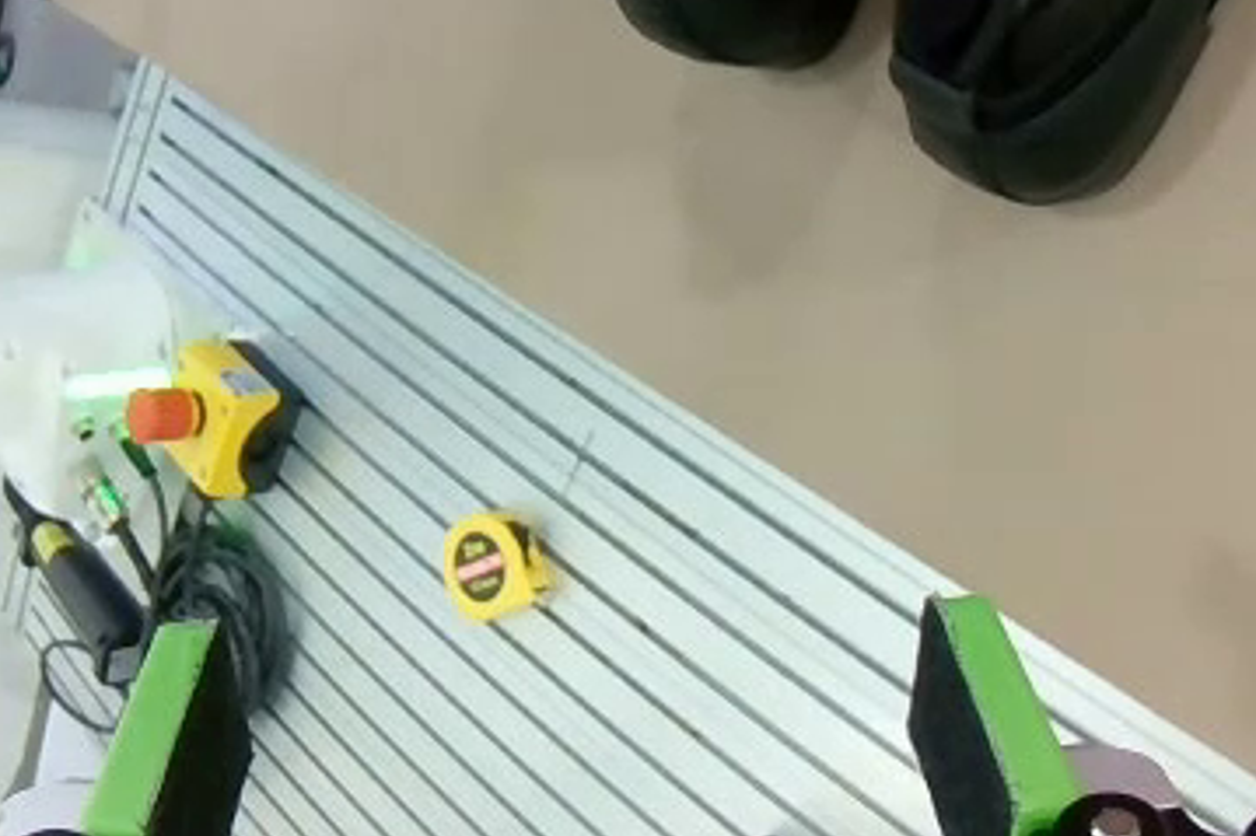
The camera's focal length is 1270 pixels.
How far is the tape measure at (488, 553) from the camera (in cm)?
70.2
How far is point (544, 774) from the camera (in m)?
0.68
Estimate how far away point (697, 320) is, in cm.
46.7
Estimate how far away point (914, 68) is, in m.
0.31
